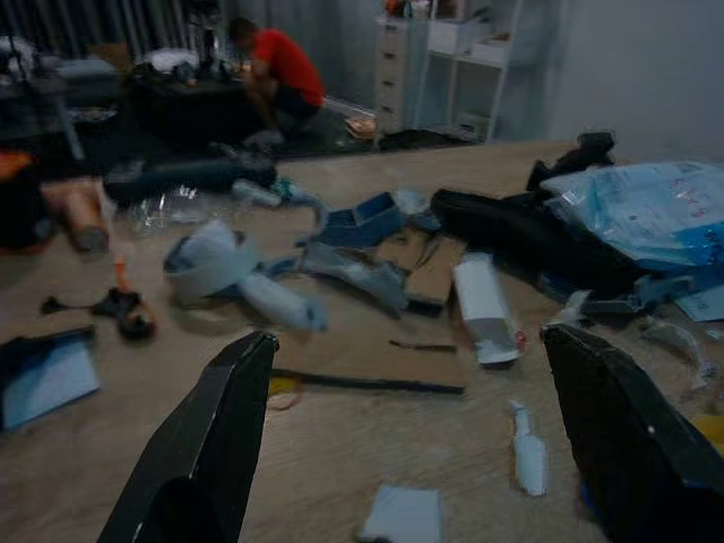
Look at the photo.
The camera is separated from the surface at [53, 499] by 248 millimeters.
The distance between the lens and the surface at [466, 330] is 370 millimeters.
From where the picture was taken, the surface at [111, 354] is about 341 millimeters away.
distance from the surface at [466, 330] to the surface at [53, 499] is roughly 286 millimeters
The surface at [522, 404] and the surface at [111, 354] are 295 millimeters apart.
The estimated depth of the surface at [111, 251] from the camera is 465 millimeters.
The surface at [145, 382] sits 319 millimeters from the camera.
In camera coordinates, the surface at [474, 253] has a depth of 433 millimeters.
